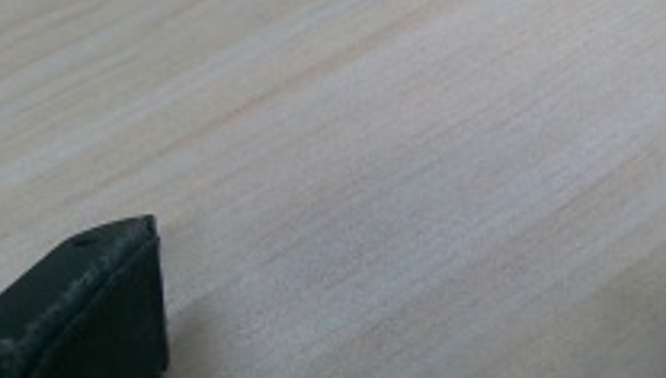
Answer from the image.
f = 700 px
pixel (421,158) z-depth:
12.9 cm
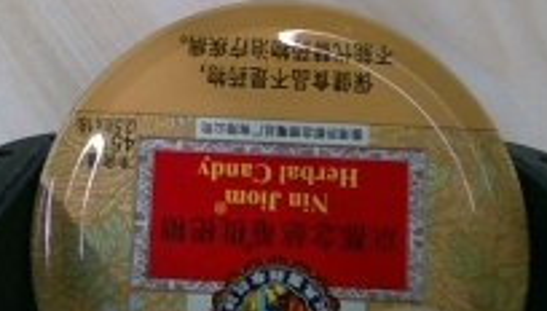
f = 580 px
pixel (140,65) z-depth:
7.0 cm
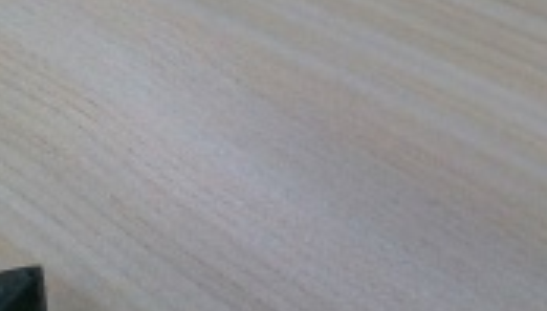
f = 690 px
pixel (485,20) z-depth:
13.4 cm
